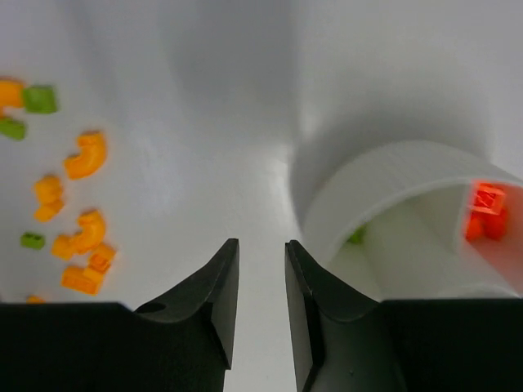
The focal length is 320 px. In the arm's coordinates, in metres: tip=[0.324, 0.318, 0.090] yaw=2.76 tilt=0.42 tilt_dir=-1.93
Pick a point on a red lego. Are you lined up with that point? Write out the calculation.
Red lego: at (487, 211)
Where the gripper would land: (263, 170)
Error right in the picture ≈ 0.150 m
Error up in the picture ≈ -0.013 m
Picture right, in the arm's axes = (cos(yaw), sin(yaw)) = (cos(2.76), sin(2.76)) = (-0.928, 0.372)
Picture up, in the arm's axes = (-sin(yaw), cos(yaw)) = (-0.372, -0.928)
Move = error right × picture right + error up × picture up = 0.150 × (-0.928, 0.372) + (-0.013) × (-0.372, -0.928) = (-0.134, 0.068) m
New position = tip + move = (0.324, 0.318) + (-0.134, 0.068) = (0.190, 0.386) m
Distance to move = √((-0.134)² + 0.068²) = 0.150 m
Lined up (within 0.02 m)? 0.150 ≥ 0.02, so no
